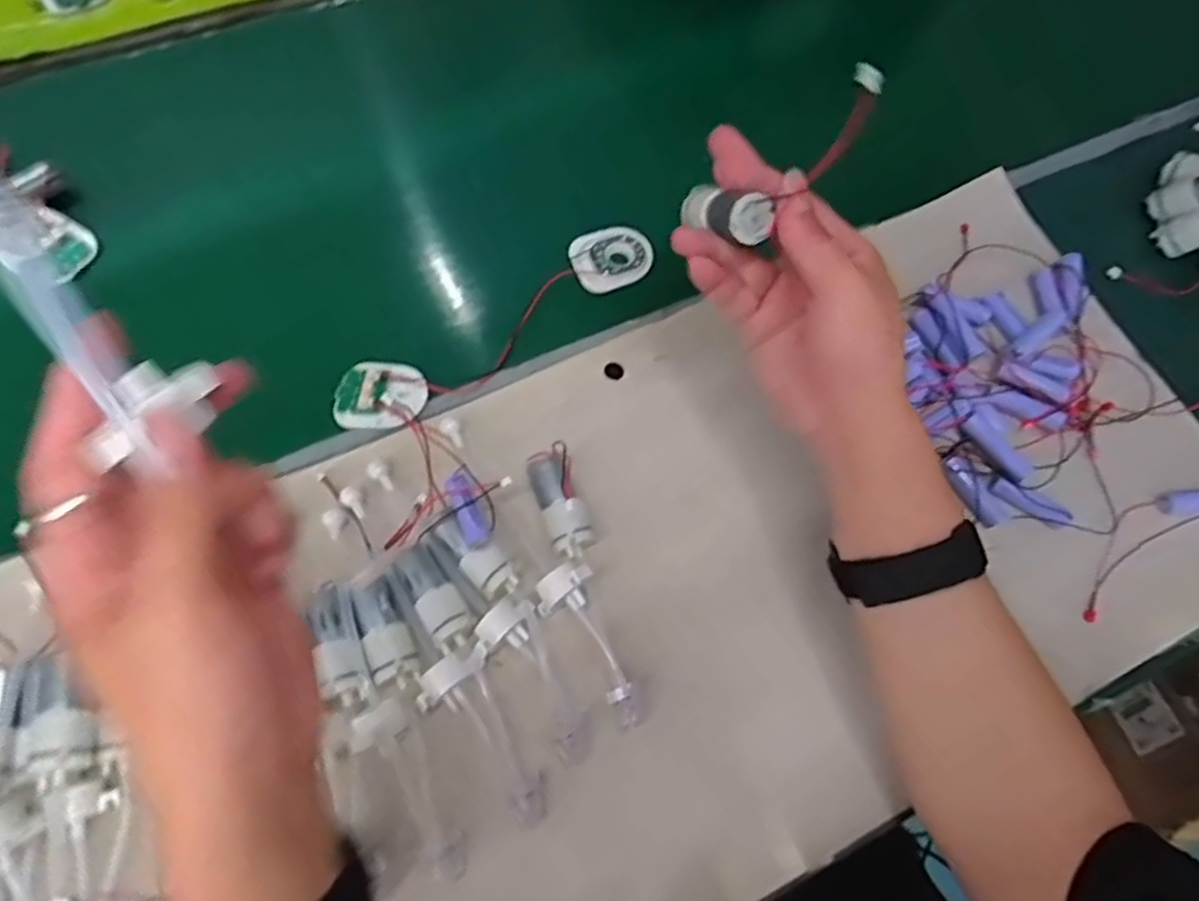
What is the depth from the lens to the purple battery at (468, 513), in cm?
41.6
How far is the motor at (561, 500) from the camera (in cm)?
43.7
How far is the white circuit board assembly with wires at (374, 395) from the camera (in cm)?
47.0
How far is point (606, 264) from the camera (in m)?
0.52
